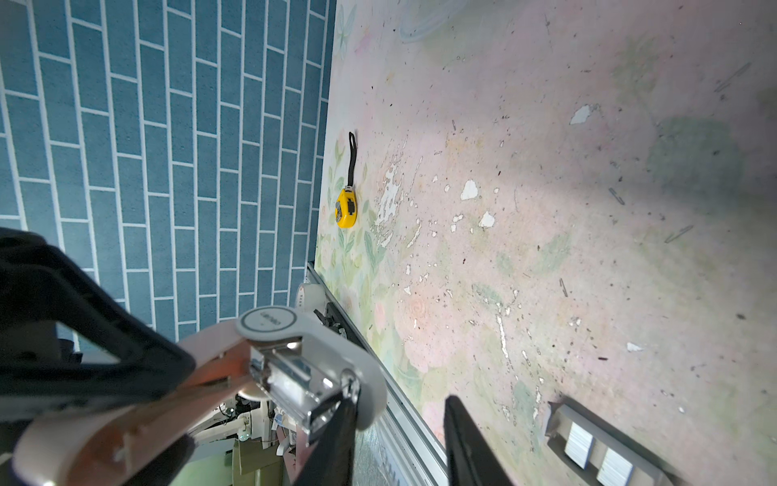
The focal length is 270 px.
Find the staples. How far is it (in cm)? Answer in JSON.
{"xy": [589, 446], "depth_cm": 16.9}
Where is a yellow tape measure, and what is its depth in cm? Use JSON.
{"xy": [347, 207], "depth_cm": 47.0}
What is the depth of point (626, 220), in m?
0.159
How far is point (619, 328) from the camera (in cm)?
16.1
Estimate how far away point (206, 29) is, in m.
0.525
